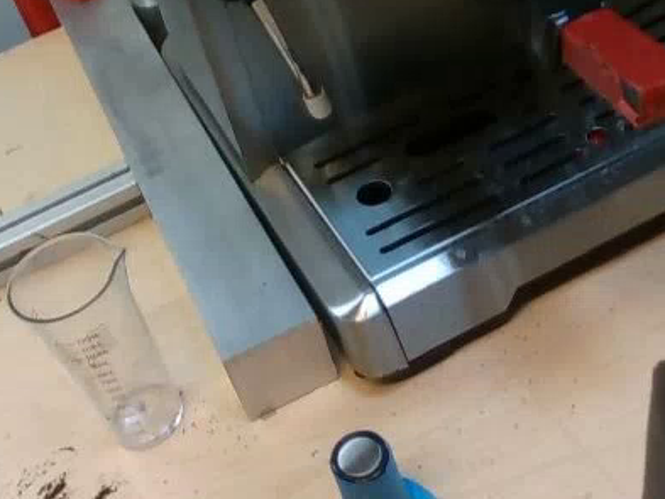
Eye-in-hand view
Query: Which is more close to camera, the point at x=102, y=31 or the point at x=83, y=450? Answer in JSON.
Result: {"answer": "point at x=83, y=450"}
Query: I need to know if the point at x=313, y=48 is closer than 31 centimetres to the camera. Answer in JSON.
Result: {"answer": false}
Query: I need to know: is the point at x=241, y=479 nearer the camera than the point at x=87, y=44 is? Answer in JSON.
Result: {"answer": true}
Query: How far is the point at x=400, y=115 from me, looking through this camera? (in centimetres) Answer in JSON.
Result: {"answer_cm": 56.9}
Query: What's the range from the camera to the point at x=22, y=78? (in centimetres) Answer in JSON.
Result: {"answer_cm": 78.3}
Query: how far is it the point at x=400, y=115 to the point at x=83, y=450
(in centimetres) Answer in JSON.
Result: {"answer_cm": 24.7}
